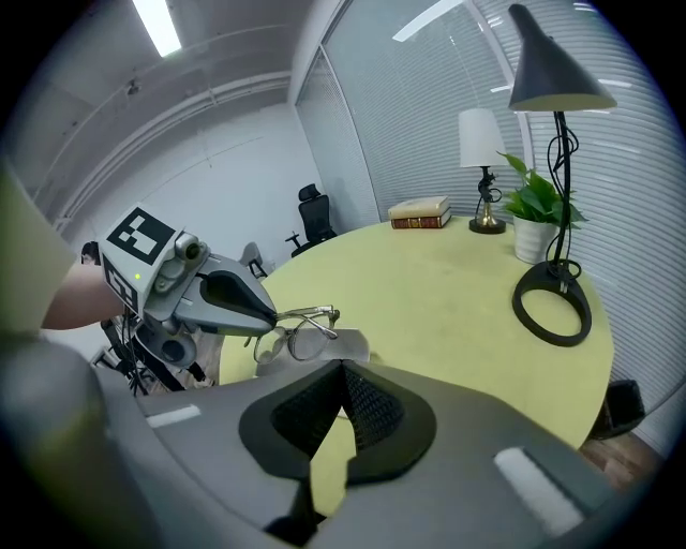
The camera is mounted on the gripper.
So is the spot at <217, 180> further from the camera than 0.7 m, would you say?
Yep
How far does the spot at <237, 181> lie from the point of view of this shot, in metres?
Around 1.849 m
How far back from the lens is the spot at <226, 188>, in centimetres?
Around 182.4 cm
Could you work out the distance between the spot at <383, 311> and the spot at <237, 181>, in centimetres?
Around 261.4 cm
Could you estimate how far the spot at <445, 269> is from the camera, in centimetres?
Around 33.2 cm
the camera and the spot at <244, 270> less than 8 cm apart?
Nope
